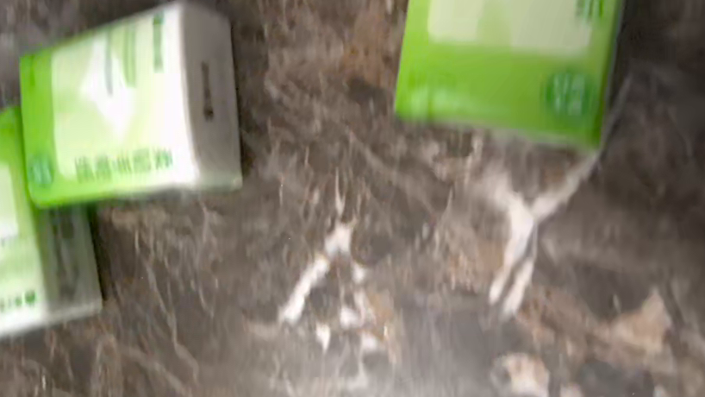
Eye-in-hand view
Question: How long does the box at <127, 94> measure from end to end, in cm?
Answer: ~7.4cm

